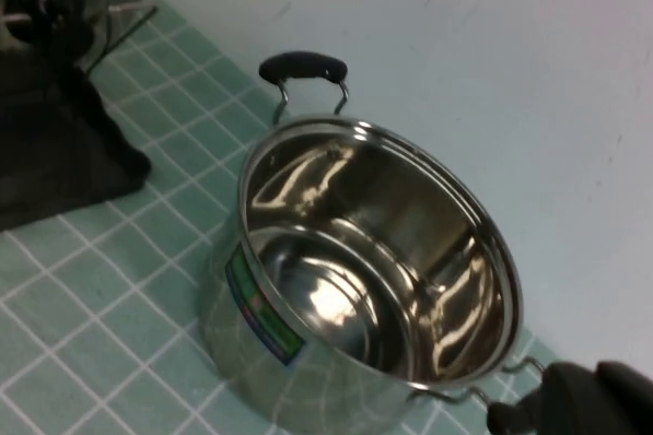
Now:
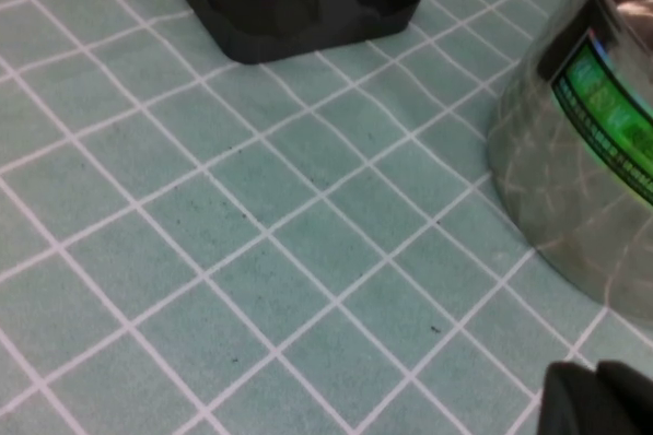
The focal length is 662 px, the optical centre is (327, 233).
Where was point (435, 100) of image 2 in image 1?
[161, 252]
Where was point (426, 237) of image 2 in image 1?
[137, 380]
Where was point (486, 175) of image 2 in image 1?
[194, 320]
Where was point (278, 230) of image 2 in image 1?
[8, 387]
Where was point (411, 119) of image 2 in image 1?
[138, 273]
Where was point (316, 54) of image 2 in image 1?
[58, 217]
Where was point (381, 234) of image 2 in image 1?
[98, 382]
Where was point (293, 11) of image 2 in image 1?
[38, 181]
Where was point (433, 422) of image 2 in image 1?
out of view
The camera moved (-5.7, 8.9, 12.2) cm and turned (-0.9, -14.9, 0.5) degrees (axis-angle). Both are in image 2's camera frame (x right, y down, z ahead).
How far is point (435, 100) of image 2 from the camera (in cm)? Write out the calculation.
Same point in image 1: (161, 252)
Lens distortion: small
Corrected for the turn = (161, 252) rotated by (0.9, 14.9, -0.5) degrees = (337, 242)
Shift in y = 242 - 100 = 142 px
Pixels from centre = 242 - 233 = 9 px
Depth = (focal length * move down - pixels from centre * move ahead) / shift = (662 * 8.9 - 9 * 12.2) / 142 = (5891.8 - 109.8) / 142 = 5782 / 142 = 40.7 cm
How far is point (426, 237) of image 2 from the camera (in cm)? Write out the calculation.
Same point in image 1: (137, 380)
Lens distortion: small
Corrected for the turn = (137, 380) rotated by (0.9, 14.9, -0.5) degrees = (316, 365)
Shift in y = 365 - 237 = 128 px
Pixels from centre = 365 - 233 = 132 px
Depth = (focal length * move down - pixels from centre * move ahead) / shift = (662 * 8.9 - 132 * 12.2) / 128 = (5891.8 - 1610.4) / 128 = 4281.4 / 128 = 33.4 cm
